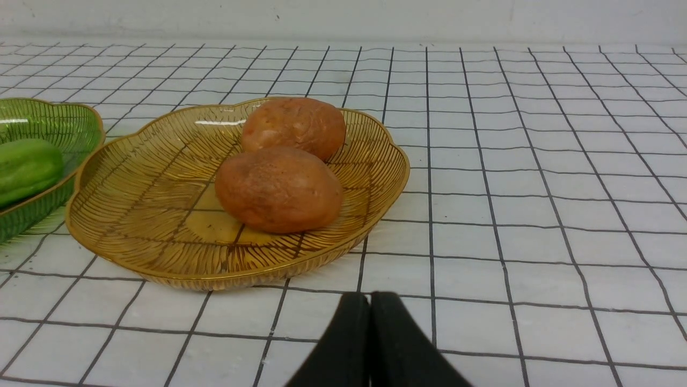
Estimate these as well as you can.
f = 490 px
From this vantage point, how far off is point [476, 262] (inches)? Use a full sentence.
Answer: The depth of point [476, 262] is 13.2 in.
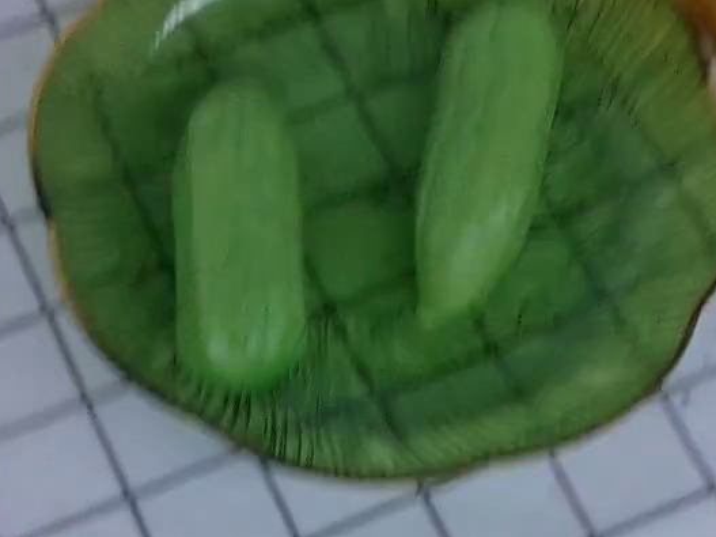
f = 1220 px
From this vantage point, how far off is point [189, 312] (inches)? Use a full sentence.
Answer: The depth of point [189, 312] is 16.1 in.
